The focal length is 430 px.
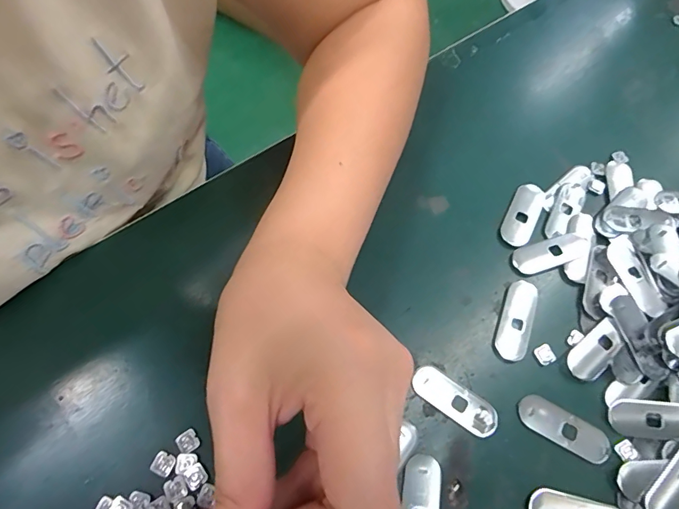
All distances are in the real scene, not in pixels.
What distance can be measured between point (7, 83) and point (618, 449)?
1.131ft

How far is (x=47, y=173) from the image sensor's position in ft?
0.72

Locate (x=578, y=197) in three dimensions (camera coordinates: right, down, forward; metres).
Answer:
(0.165, -0.039, 0.294)

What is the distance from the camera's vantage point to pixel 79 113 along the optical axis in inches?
7.92

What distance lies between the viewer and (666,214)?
0.29 metres

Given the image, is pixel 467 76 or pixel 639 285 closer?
pixel 639 285

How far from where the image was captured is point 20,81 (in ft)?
0.59

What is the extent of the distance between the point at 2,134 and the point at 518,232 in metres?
0.29

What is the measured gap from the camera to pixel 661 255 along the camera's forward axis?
0.867 ft

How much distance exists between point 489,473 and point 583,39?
1.167ft

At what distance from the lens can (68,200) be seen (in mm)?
236

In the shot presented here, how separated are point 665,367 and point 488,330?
0.10m

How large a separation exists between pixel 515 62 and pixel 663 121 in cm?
12.2

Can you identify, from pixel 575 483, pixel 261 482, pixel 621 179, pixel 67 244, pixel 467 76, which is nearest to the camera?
pixel 261 482

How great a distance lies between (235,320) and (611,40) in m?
0.40

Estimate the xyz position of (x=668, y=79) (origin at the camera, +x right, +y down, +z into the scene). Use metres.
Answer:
(0.270, -0.144, 0.350)

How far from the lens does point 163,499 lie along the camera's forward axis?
0.21 metres

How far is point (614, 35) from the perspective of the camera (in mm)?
366

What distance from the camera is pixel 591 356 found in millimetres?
246

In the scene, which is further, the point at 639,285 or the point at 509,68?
the point at 509,68

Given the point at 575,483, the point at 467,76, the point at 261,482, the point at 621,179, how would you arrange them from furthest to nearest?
the point at 467,76, the point at 621,179, the point at 575,483, the point at 261,482

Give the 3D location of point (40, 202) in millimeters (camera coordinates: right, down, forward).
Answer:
(-159, -28, 227)

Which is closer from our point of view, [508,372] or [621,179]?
[508,372]
